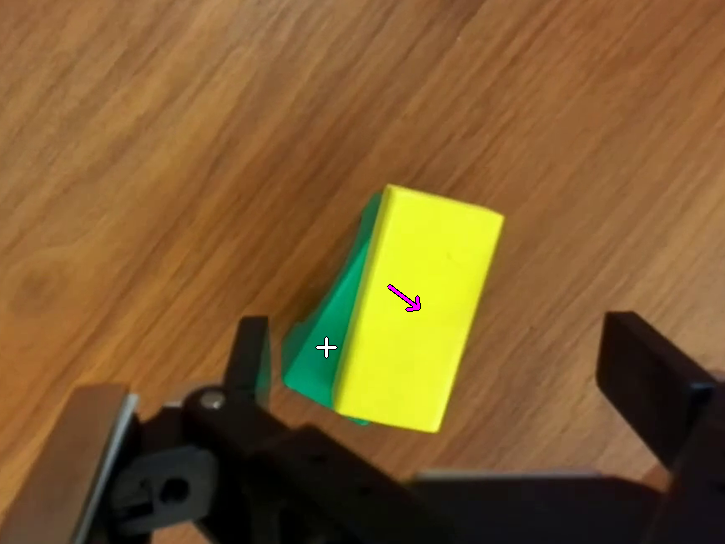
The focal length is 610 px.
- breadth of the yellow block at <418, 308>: 3.1 centimetres.
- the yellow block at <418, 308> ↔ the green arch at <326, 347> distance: 3.1 centimetres.
